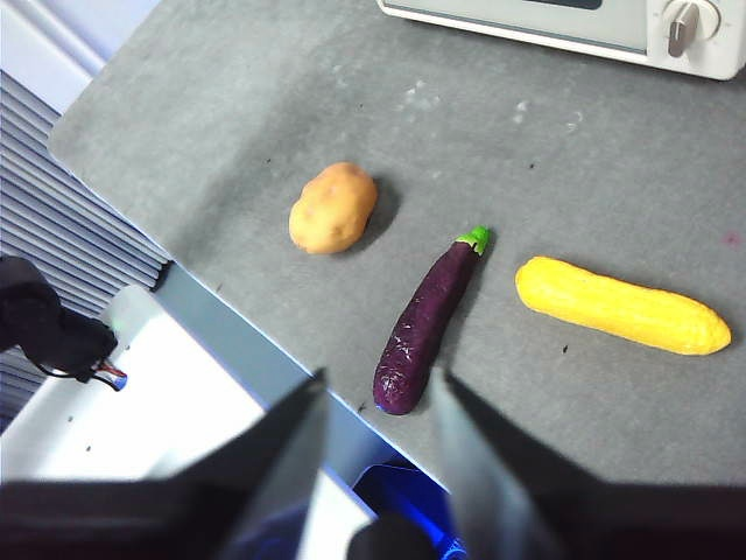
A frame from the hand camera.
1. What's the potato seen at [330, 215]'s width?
6.6 cm
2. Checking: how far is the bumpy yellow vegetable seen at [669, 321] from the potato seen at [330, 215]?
27.4 cm
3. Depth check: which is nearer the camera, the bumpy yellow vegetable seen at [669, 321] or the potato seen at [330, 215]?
The bumpy yellow vegetable
